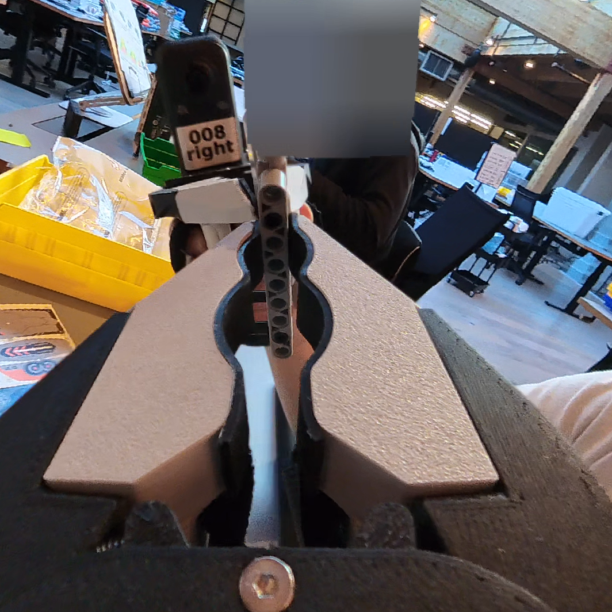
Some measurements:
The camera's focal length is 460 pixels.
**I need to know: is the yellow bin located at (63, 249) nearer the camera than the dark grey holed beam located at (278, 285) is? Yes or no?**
no

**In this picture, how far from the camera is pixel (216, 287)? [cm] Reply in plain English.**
Pixel (216, 287) is at a depth of 10.2 centimetres.

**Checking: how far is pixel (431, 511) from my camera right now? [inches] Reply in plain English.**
Pixel (431, 511) is at a depth of 2.6 inches.

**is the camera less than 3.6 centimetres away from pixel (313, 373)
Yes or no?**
no

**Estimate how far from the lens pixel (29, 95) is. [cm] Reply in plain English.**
Measured from the camera, pixel (29, 95) is 372.8 centimetres away.

